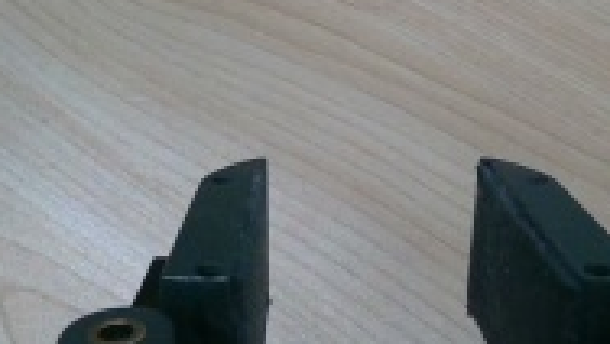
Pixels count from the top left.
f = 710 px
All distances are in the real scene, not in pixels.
- Between the point at column 335, row 238 and the point at column 504, row 280, how far is it?
- about 3.3 inches
- Between the point at column 128, row 79 and the point at column 368, row 134, how far is it?
- about 2.8 inches
- Between the point at column 390, row 124 and the point at column 371, row 95, how far is it?
- about 0.5 inches
- How far does the point at column 335, row 238 lie from the point of view of this shot?
- about 6.8 inches
